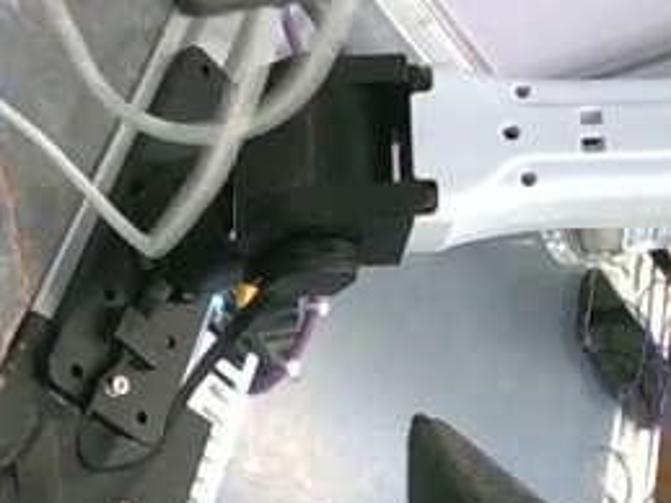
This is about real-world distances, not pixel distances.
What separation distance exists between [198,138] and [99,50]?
2.47 inches

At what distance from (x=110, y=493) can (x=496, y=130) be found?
0.22 metres

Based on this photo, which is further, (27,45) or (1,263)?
(27,45)

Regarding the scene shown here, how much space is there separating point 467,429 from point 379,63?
1.108 feet

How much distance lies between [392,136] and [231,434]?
0.19 metres

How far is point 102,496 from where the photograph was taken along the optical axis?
426 mm

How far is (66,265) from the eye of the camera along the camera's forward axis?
43.9cm

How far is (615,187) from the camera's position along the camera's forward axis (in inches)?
15.14

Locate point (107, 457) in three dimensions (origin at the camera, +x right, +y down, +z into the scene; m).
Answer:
(-0.099, 0.089, 0.429)

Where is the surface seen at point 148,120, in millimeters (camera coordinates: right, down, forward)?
(-89, -62, 481)

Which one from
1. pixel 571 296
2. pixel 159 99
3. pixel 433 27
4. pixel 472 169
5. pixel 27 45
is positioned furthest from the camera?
pixel 571 296

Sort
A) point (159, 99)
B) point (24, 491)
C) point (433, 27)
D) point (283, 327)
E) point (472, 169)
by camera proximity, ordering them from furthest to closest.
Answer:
point (433, 27), point (283, 327), point (159, 99), point (472, 169), point (24, 491)

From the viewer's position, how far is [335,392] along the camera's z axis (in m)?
0.56

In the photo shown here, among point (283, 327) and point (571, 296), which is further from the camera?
point (571, 296)

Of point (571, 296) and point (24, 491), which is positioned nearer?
point (24, 491)

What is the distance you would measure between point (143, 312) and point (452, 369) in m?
0.27

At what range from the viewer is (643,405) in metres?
0.87

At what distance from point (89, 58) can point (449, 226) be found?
192 millimetres

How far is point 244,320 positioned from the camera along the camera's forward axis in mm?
443

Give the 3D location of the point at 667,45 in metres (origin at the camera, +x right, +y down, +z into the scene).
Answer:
(0.224, -0.139, 0.723)

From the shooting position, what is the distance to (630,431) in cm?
85.8

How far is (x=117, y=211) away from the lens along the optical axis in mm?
452

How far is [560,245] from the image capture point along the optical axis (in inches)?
31.65
